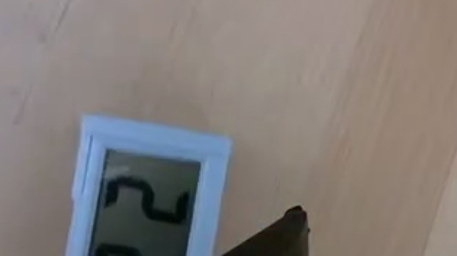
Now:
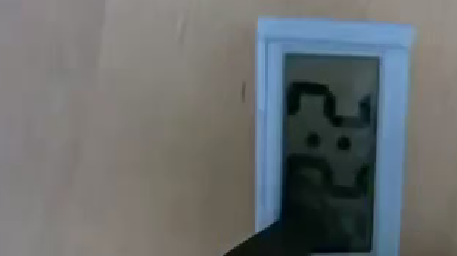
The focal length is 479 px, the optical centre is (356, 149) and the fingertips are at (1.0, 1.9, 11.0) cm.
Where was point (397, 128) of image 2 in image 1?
[209, 227]
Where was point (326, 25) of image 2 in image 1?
[151, 130]
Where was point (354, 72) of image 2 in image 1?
[175, 173]
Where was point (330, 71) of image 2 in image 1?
[153, 169]
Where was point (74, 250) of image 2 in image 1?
out of view
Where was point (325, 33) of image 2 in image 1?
[149, 136]
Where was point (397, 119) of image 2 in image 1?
[209, 219]
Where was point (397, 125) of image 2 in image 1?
[209, 224]
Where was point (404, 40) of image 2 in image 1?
[223, 150]
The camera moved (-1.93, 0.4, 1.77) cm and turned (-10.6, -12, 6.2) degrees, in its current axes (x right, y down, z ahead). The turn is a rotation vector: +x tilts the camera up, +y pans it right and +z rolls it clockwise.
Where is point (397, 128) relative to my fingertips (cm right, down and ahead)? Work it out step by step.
In image 1: (209, 227)
Lens distortion: small
With the camera's turn undone = (209, 227) rotated by (10.6, 12, -6.2) degrees = (319, 146)
Parallax in x = 319 - 397 = -78 px
Pixels from centre = 319 - 356 = -37 px
Depth = (focal length * move right - pixels from centre * move ahead) / parallax = (479 * (-1.93) - (-37) * 1.77) / (-78) = (-924.47 - (-65.49)) / (-78) = -858.98 / (-78) = 11.0 cm
Right of the camera = (x - centre x) * depth / focal length = (397 - 356) * 11.0 / 479 = 0.9 cm
Down from the camera = (y - centre y) * depth / focal length = (128 - 149) * 11.0 / 479 = -0.5 cm
From the fingertips = (right, down, depth) - fingertips = (0.9, -0.5, 11.0) - (1.0, 1.9, 11.0) = (-0.1, -2.4, 0.0) cm
Between the fingers? no
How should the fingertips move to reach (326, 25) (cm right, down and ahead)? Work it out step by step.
In image 1: (151, 130)
Lens distortion: small
With the camera's turn undone = (151, 130) rotated by (10.6, 12, -6.2) degrees = (253, 60)
Parallax in x = 253 - 326 = -73 px
Pixels from centre = 253 - 356 = -103 px
Depth = (focal length * move right - pixels from centre * move ahead) / parallax = (479 * (-1.93) - (-103) * 1.77) / (-73) = (-924.47 - (-182.31)) / (-73) = -742.16 / (-73) = 10.2 cm
Right of the camera = (x - centre x) * depth / focal length = (326 - 356) * 10.2 / 479 = -0.6 cm
Down from the camera = (y - centre y) * depth / focal length = (25 - 149) * 10.2 / 479 = -2.6 cm
From the fingertips = (right, down, depth) - fingertips = (-0.6, -2.6, 10.2) - (1.0, 1.9, 11.0) = (-1.6, -4.5, -0.8) cm
Between the fingers? no
